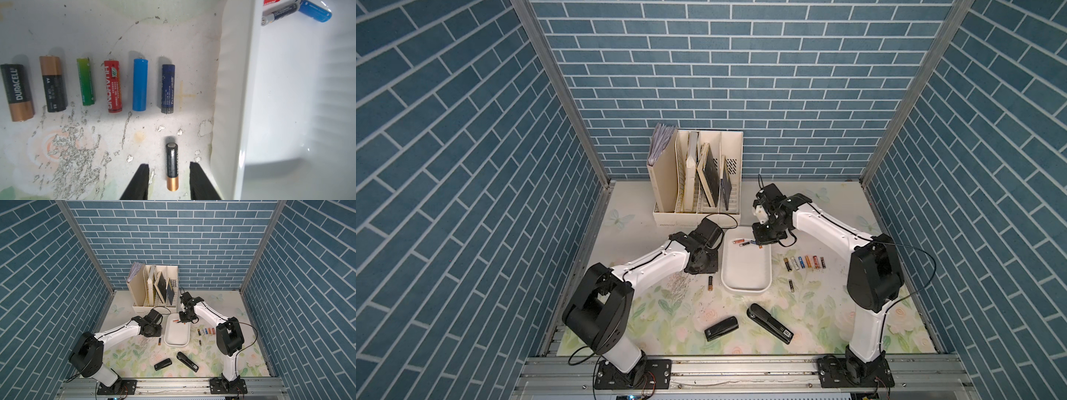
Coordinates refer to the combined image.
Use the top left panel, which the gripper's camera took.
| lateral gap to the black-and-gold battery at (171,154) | Right by 0.1 inches. |
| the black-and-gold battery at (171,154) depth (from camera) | 5.6 inches. |
